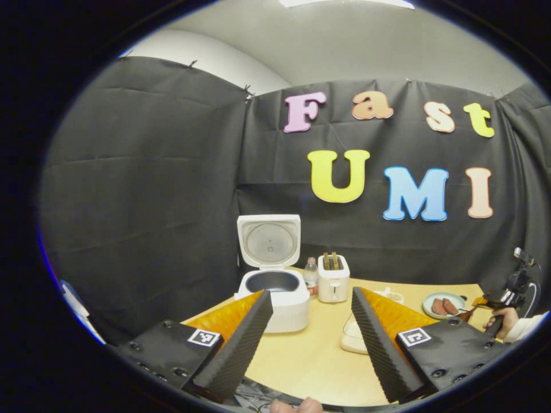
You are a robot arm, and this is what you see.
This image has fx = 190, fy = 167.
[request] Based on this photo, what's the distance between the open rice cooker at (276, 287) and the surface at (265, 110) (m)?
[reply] 1.359 m
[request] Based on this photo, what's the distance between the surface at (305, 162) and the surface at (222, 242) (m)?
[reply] 0.791 m
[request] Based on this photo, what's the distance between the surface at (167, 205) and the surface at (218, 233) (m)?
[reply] 0.397 m
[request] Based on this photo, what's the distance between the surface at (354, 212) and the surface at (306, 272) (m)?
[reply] 0.464 m
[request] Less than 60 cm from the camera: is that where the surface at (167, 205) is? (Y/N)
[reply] N
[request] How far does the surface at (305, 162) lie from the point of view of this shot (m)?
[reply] 1.077 m
